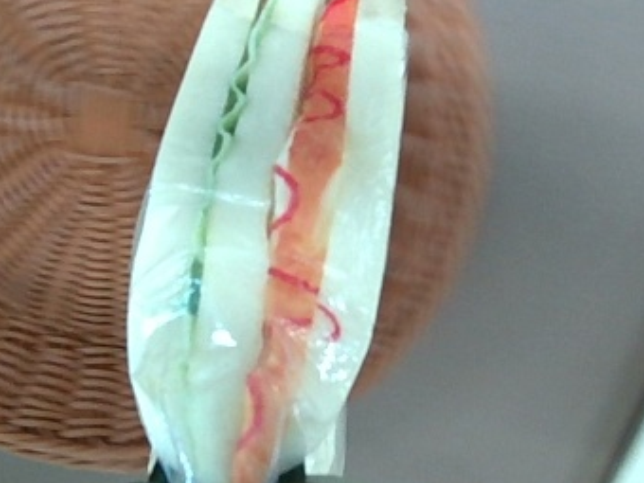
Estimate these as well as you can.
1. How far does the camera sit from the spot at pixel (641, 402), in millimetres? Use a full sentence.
The camera's distance to the spot at pixel (641, 402) comes out to 363 mm.
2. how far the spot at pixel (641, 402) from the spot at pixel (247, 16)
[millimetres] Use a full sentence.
The real-world distance between the spot at pixel (641, 402) and the spot at pixel (247, 16) is approximately 291 mm.
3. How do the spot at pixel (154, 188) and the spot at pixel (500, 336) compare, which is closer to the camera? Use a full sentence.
Comparing how far the spot at pixel (154, 188) and the spot at pixel (500, 336) are from the camera, the nearer is the spot at pixel (154, 188).
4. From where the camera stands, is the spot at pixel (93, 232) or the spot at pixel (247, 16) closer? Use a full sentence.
Comparing the spot at pixel (93, 232) with the spot at pixel (247, 16), the nearer to the camera is the spot at pixel (247, 16).
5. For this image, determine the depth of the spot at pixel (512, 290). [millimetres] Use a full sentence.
Along the camera's viewing axis, the spot at pixel (512, 290) is 343 mm out.
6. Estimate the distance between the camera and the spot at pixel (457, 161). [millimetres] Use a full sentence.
Seen from the camera, the spot at pixel (457, 161) lies at a depth of 261 mm.
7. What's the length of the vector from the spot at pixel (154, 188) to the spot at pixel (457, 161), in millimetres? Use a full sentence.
The spot at pixel (154, 188) and the spot at pixel (457, 161) sit about 144 mm from each other.
